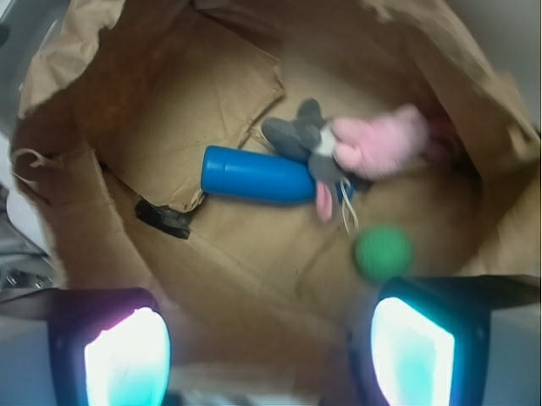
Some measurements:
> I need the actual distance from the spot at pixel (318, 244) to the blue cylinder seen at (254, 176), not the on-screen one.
~8.8 cm
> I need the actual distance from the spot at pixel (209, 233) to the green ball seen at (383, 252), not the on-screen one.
~14.9 cm
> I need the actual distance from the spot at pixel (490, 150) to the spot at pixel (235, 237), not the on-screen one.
~19.1 cm
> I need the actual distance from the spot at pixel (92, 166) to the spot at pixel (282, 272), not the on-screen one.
~17.2 cm
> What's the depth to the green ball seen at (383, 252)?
Approximately 22.7 cm.
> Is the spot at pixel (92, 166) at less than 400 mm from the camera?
yes
